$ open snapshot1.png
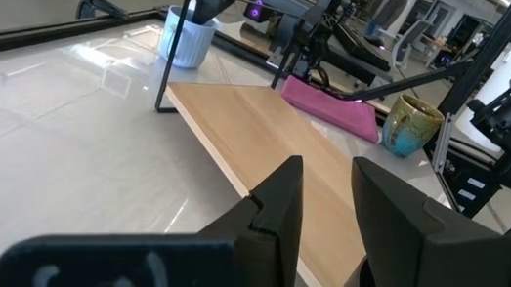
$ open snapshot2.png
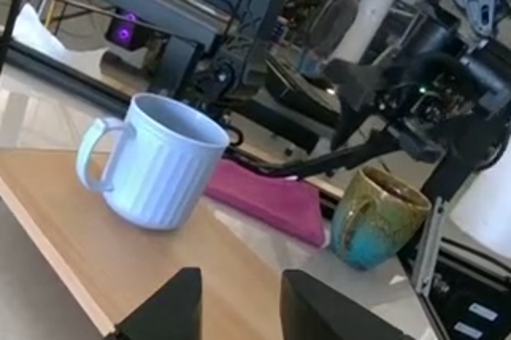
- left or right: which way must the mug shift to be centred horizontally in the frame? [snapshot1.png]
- left
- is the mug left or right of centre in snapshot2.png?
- left
